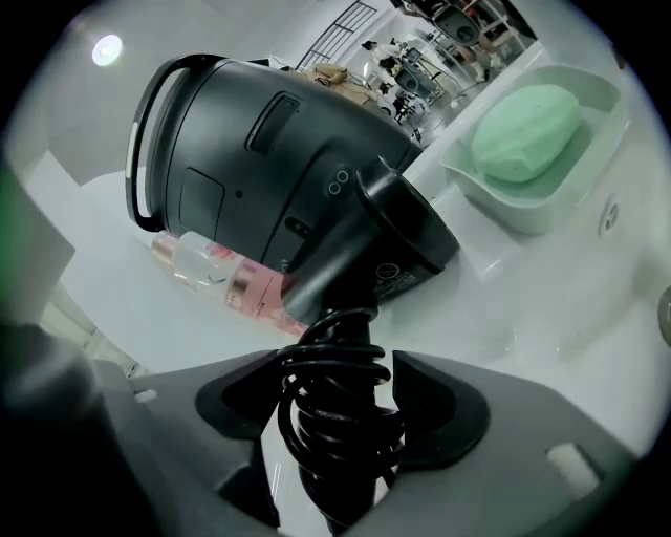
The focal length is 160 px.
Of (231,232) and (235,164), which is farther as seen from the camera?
(231,232)

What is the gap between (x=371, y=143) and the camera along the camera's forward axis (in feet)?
0.776

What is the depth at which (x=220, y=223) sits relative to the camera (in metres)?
0.307

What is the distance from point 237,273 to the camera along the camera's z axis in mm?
134

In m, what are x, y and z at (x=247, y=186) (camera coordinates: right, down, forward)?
(-0.170, -0.166, 0.264)

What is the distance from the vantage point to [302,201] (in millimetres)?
286

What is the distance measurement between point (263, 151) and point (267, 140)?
0.073 ft

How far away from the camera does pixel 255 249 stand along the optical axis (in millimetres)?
345

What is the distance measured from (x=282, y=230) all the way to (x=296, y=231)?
3.0cm

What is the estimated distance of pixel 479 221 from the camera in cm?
7.0

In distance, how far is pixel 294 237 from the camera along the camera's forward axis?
0.327 m

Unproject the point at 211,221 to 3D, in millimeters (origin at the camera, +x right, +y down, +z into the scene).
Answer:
(-287, -115, 304)

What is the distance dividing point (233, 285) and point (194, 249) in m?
0.052

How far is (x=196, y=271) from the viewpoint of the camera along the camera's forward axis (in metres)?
0.121

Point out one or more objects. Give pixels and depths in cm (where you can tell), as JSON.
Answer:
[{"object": "pink bottle", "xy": [226, 278], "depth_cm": 13.0}, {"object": "white desk", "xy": [544, 314]}, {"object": "soap dish", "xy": [562, 176]}, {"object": "hair dryer", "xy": [394, 246]}]

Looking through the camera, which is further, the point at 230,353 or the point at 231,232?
the point at 231,232

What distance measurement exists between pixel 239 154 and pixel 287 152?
0.096m

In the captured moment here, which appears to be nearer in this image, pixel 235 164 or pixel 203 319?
pixel 235 164
